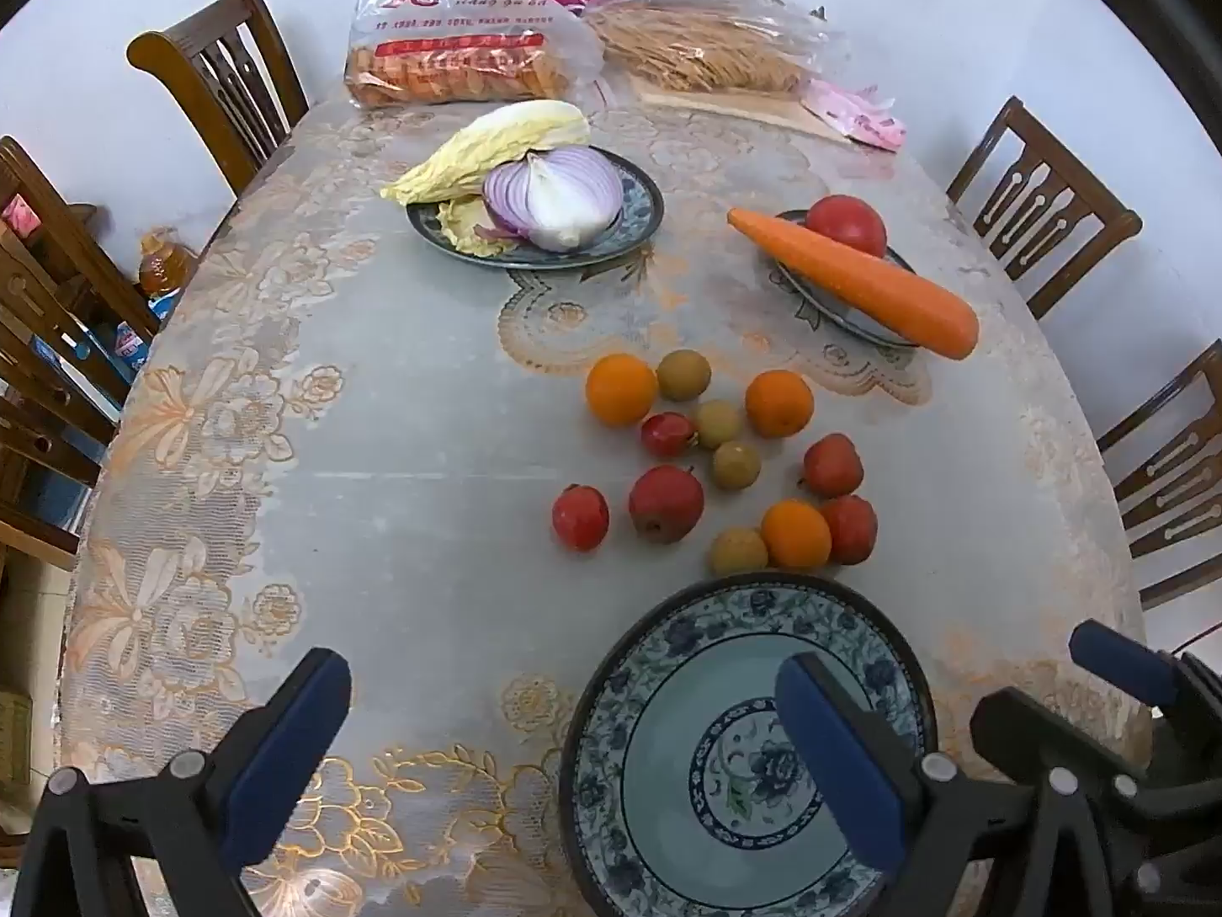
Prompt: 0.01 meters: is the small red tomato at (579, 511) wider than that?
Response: yes

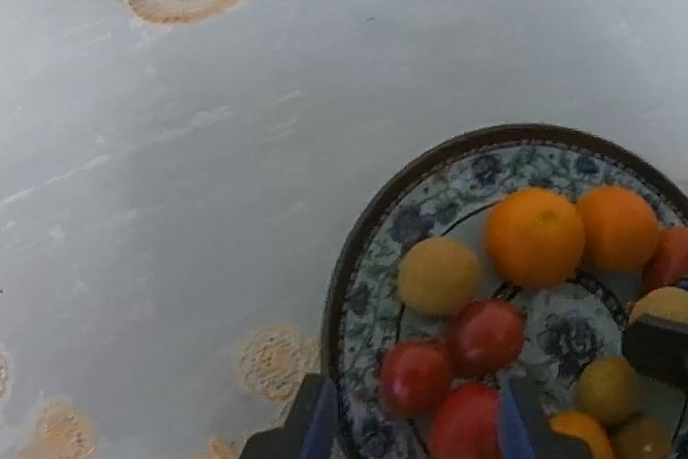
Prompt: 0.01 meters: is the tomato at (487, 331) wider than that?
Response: yes

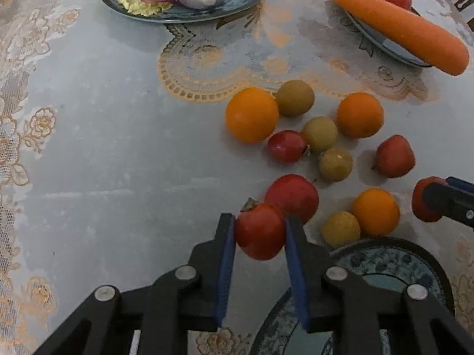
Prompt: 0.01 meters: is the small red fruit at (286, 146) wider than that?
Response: yes

